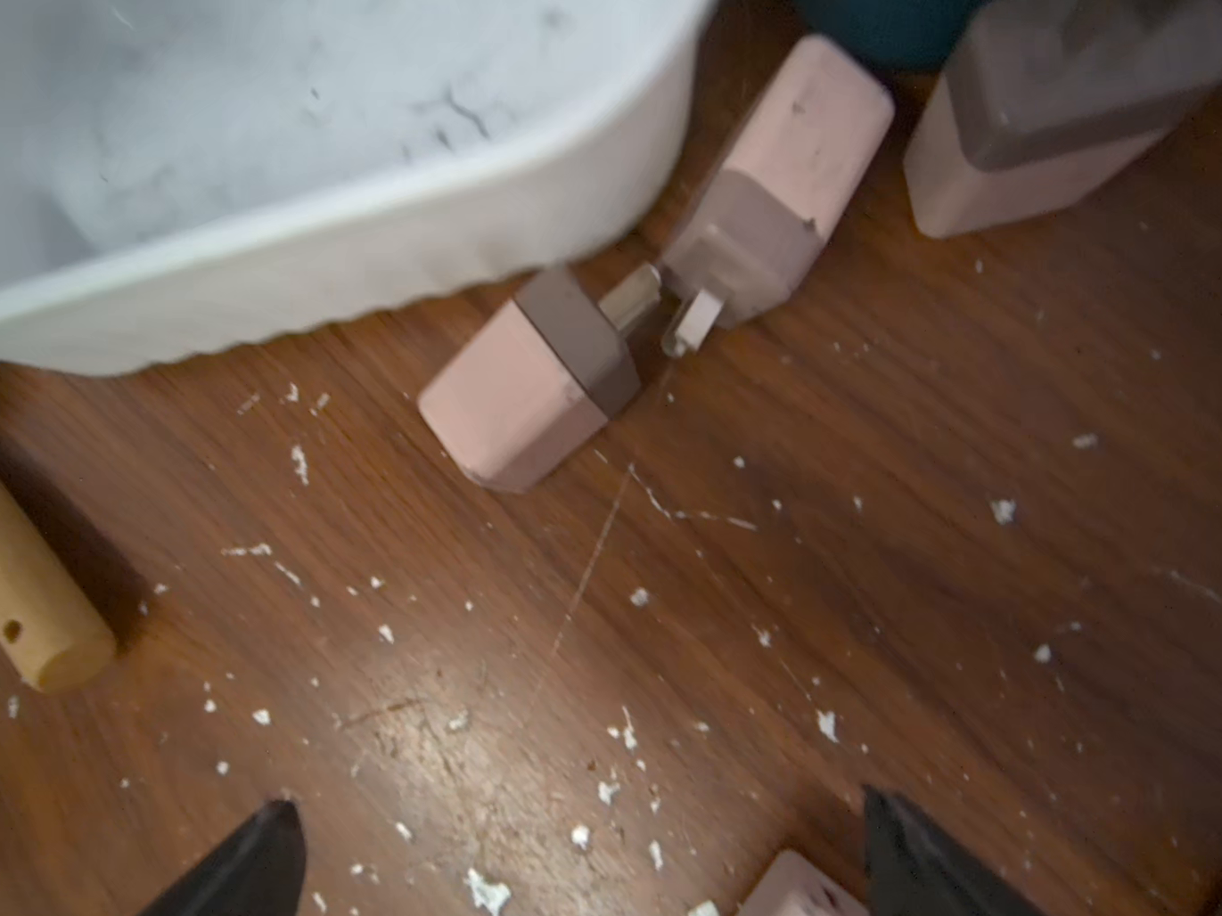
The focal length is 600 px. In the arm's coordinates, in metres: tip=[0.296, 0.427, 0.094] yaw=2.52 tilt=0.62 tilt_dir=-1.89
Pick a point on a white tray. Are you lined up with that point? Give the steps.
White tray: at (193, 155)
Spot straight below the gripper: (611, 731)
Error right in the picture: about -0.136 m
Error up in the picture: about 0.164 m
Picture right, in the arm's axes = (cos(yaw), sin(yaw)) = (cos(2.52), sin(2.52)) = (-0.813, 0.582)
Picture up, in the arm's axes = (-sin(yaw), cos(yaw)) = (-0.582, -0.813)
Move = error right * picture right + error up * picture up = -0.136 * (-0.813, 0.582) + 0.164 * (-0.582, -0.813) = (0.015, -0.212) m
Target = tip + move = (0.296, 0.427) + (0.015, -0.212) = (0.311, 0.215) m
Length of the move = sqrt(0.015^2 + (-0.212)^2) = 0.213 m
Lined up (within 0.02 m)? 0.213 >= 0.02, so no
